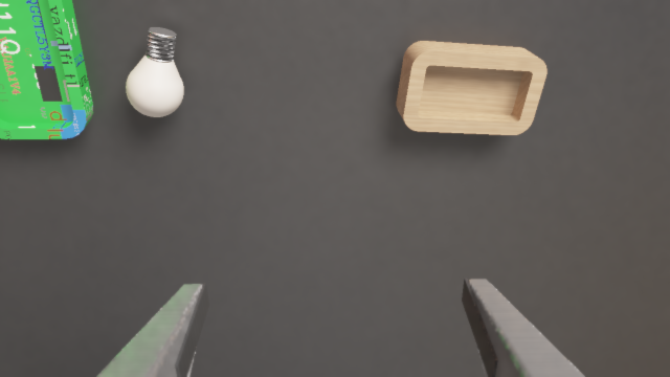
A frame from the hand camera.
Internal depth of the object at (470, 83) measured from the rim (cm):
1.1
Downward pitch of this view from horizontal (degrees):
59
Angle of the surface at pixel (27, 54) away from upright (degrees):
90
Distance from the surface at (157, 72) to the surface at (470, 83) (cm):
17.2
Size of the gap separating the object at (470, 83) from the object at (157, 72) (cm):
12.1
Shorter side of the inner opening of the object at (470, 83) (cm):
3.1
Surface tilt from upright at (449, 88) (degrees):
90
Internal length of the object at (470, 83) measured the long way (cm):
6.2
